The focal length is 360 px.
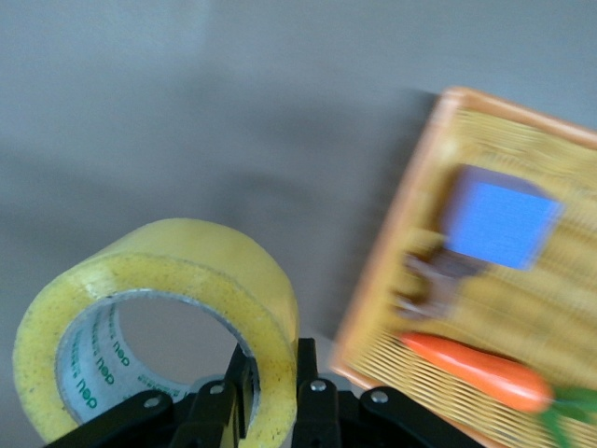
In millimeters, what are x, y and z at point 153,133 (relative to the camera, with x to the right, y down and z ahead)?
(-168, -105, 410)

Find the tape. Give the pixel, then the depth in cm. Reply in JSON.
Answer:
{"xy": [163, 309], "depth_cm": 47.0}

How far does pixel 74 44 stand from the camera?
40.6 centimetres

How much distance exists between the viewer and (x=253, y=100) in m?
0.372

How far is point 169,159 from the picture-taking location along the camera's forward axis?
0.413 meters

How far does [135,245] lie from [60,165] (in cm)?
41.8

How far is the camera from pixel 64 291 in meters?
0.123

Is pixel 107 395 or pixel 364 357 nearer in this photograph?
pixel 107 395

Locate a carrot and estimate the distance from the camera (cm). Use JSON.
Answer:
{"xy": [475, 368], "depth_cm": 36.1}

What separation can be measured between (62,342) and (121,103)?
0.355 m

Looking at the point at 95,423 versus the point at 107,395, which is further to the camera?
the point at 107,395

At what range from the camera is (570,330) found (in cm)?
35.1

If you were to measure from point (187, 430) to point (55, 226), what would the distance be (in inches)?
19.44

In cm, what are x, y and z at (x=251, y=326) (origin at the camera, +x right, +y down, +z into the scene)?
(-1.7, 3.6, 12.8)

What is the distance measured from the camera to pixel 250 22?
0.353 meters

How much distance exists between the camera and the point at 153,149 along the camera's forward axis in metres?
0.415

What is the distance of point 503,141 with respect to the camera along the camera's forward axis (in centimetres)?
29.5

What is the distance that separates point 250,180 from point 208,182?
51 mm

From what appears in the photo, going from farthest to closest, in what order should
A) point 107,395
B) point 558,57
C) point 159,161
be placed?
point 159,161 → point 558,57 → point 107,395
